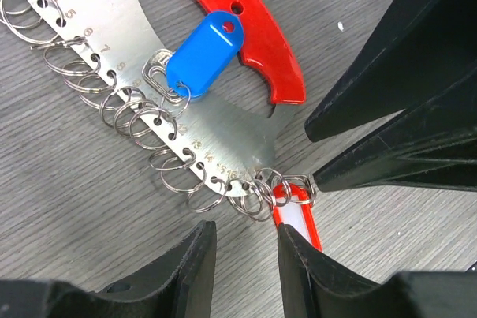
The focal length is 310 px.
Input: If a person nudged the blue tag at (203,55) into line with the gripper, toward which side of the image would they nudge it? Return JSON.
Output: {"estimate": "right"}
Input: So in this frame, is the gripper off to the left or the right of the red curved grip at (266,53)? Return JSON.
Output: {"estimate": "left"}
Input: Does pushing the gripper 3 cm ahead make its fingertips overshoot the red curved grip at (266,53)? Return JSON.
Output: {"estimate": false}
